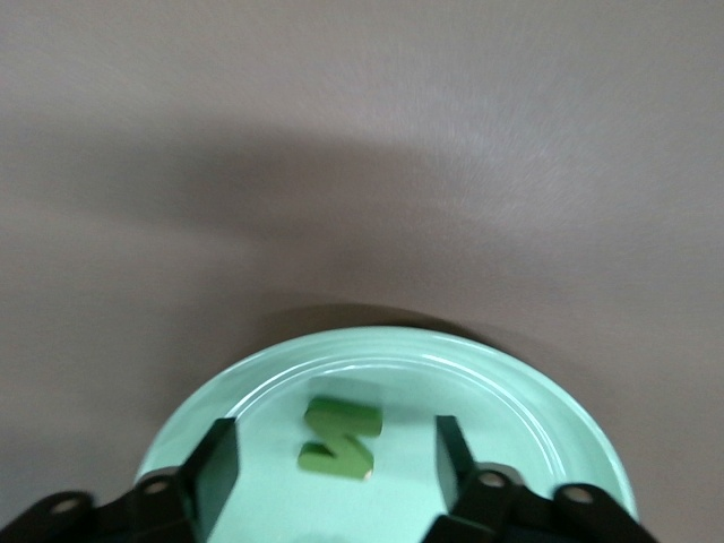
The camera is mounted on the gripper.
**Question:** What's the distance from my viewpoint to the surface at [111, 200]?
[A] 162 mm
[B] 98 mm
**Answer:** A

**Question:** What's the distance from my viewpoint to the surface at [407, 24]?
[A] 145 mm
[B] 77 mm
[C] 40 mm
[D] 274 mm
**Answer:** A

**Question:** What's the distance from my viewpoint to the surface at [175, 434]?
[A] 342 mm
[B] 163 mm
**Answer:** B

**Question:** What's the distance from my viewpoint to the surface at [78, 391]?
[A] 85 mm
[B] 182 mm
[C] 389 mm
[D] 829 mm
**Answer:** B

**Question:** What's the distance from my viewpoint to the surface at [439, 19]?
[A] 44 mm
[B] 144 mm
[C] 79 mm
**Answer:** B

